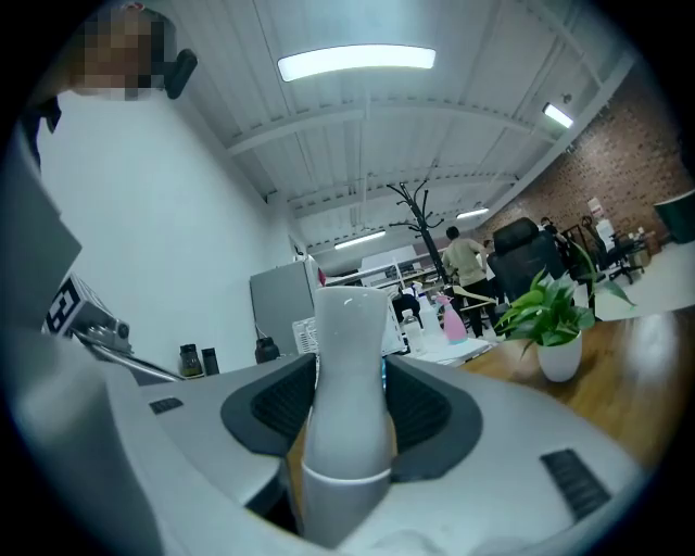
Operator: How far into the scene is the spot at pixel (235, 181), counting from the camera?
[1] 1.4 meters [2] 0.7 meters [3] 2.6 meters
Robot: 1
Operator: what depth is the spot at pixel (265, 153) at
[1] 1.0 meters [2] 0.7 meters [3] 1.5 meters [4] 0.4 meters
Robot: 3
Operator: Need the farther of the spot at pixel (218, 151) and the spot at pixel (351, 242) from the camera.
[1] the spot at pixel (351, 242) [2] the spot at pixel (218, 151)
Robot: 1
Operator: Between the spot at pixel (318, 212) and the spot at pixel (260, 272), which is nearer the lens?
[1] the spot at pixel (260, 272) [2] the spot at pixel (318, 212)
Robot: 1
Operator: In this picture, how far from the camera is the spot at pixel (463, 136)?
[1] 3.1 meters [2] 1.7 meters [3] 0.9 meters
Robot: 2
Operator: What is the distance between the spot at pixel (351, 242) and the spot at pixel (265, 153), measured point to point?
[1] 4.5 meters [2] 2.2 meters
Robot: 2
